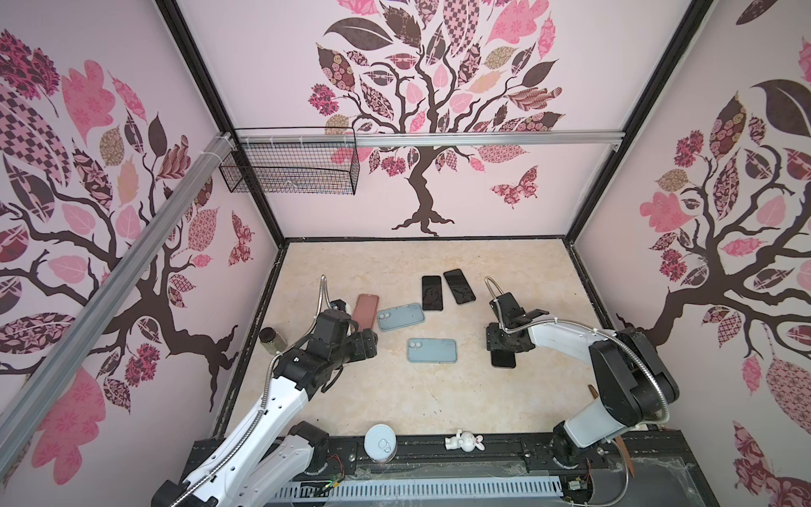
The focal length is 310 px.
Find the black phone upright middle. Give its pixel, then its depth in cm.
(431, 285), 109.2 cm
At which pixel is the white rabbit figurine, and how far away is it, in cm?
(465, 441), 74.6 cm
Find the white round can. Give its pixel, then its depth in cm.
(380, 444), 72.1 cm
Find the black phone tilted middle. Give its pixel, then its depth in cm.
(458, 283), 108.3 cm
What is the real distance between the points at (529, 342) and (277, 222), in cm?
100.1
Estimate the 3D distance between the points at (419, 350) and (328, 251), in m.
0.55
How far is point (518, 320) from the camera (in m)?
0.69
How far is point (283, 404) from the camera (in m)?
0.49
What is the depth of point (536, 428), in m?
0.80
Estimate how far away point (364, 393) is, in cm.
86.0
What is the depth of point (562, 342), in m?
0.58
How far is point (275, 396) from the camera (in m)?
0.49
